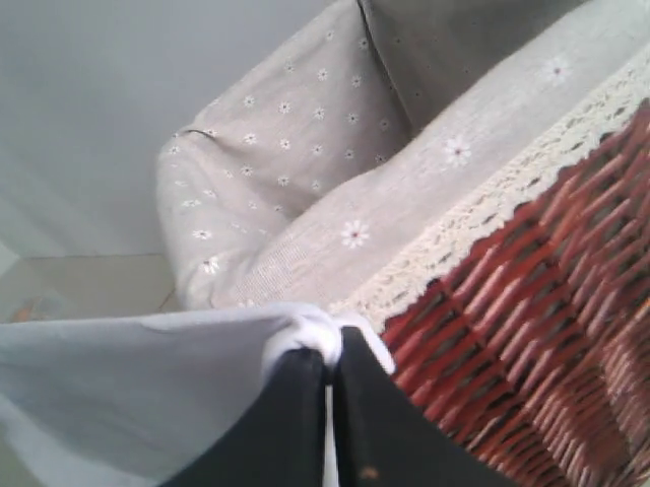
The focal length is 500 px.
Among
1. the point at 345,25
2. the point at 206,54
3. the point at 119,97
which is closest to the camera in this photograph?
the point at 345,25

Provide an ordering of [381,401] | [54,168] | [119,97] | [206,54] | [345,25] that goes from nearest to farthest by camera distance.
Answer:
1. [381,401]
2. [345,25]
3. [206,54]
4. [119,97]
5. [54,168]

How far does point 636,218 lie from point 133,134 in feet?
2.57

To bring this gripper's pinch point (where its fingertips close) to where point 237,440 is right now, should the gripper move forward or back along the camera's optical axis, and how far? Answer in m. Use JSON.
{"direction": "back", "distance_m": 0.049}

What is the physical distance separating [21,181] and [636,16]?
137.9 centimetres

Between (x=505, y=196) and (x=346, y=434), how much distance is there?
0.474ft

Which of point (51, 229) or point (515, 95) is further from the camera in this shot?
point (51, 229)

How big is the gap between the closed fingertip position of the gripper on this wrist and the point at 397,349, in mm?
107

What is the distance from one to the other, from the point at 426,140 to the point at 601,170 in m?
0.09

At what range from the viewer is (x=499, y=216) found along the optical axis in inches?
8.06

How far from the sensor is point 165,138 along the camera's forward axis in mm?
819

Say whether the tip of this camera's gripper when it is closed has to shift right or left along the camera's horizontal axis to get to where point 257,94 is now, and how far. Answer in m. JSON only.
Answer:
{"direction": "left", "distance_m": 0.061}

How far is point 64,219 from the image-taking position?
1343mm

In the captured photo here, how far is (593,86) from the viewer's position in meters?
0.19

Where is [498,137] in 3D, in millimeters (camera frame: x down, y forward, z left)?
(-32, 186, -65)

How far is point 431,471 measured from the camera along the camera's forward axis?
2.53 inches

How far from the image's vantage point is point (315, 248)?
181 millimetres

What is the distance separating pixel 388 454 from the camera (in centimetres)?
6.9

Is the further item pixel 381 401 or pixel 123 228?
pixel 123 228

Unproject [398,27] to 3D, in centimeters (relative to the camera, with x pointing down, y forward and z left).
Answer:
(-17.1, 43.6, -6.5)

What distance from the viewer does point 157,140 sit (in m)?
0.84

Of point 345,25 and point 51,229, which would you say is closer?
point 345,25

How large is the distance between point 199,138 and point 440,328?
0.29 meters

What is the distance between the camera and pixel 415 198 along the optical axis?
0.18 meters

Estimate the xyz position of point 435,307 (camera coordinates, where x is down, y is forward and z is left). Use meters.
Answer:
(0.036, 0.218, -0.049)

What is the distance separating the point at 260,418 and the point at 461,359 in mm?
180

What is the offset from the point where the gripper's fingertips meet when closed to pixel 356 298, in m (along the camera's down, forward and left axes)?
(-0.006, 0.070, -0.011)
